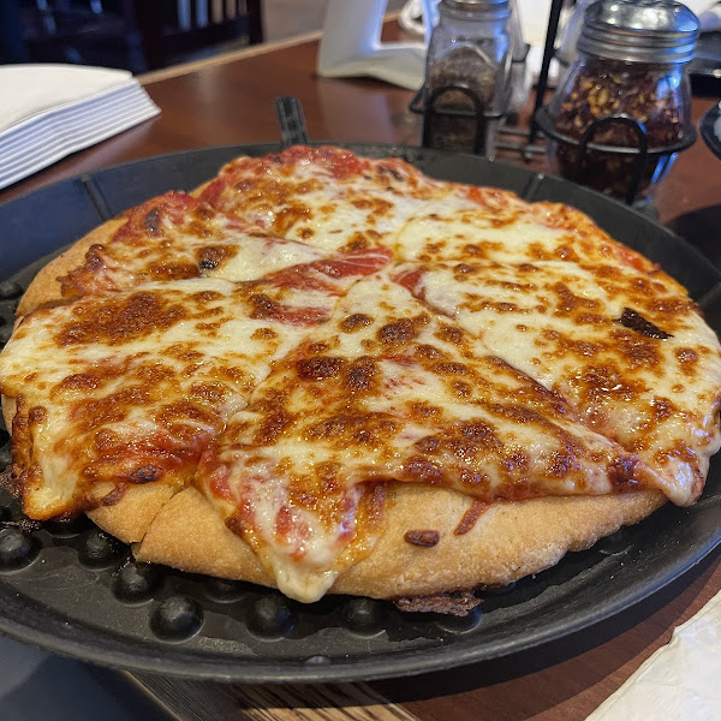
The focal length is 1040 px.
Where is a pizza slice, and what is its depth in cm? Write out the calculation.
Pixel: (389, 440)
Endpoints: (198, 469), (635, 454)
Size in pixels = √((635 - 198)² + (469 - 454)²) = 437 px
True size ≈ 12.5 cm
Depth = focal length × true size / size in pixels = 1040 × 12.5 / 437 = 29.7 cm
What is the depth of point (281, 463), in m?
0.291
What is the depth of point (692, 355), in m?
0.335
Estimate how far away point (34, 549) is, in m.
0.292
